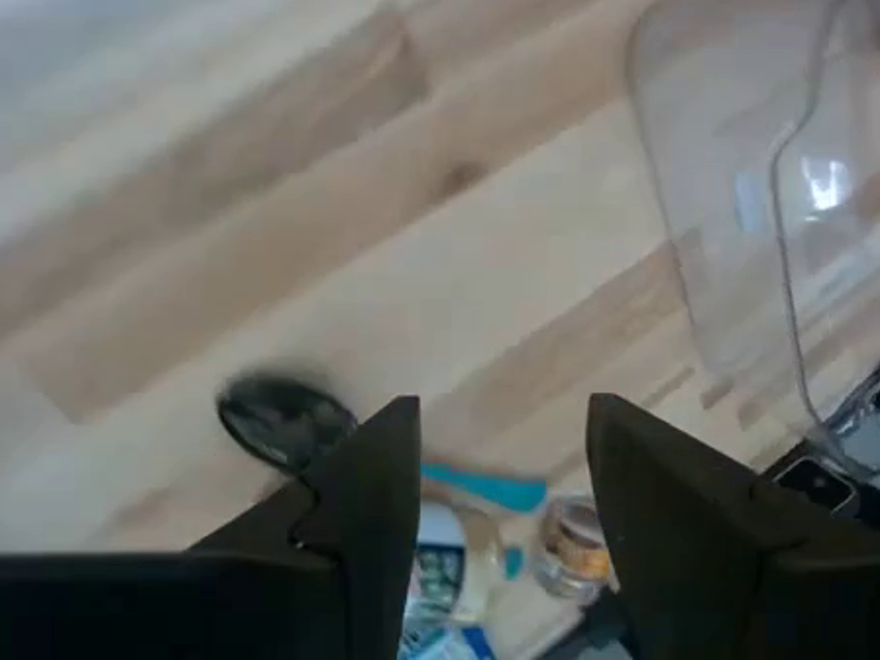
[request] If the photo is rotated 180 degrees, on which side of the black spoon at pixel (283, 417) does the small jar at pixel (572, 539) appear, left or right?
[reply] left
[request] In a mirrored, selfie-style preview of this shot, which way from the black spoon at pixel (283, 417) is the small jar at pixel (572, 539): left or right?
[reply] left
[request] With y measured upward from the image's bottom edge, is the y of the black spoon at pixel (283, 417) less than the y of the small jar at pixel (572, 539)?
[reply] no
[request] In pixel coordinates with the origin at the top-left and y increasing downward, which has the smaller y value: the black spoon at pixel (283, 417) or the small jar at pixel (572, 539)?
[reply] the black spoon
